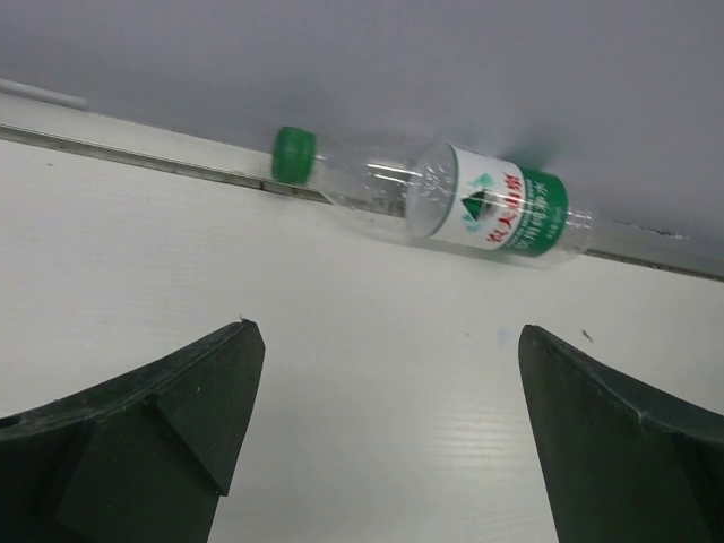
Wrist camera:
To grasp the green-and-white label at (508,208), the gripper must open about 0.056 m.
The z-distance from the camera to the green-and-white label at (508,208) is 0.311 m.
